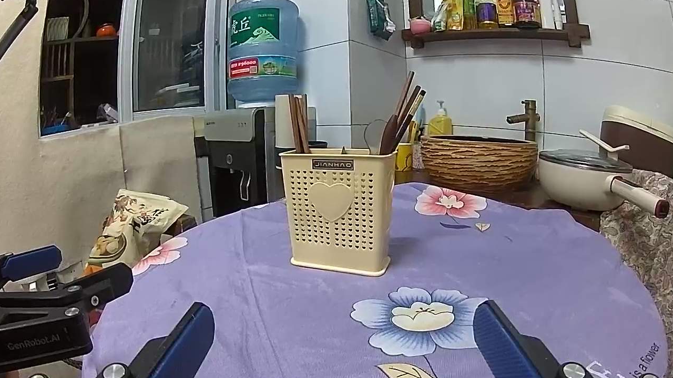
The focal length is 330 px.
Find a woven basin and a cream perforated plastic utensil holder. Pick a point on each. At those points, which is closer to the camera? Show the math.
Woven basin: pixel (480, 163), depth ≈ 80.1 cm
Cream perforated plastic utensil holder: pixel (337, 196), depth ≈ 39.4 cm
Depths: 39.4 < 80.1
Closer: cream perforated plastic utensil holder
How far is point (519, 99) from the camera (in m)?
1.036
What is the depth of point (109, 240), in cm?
53.7
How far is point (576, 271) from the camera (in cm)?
35.1
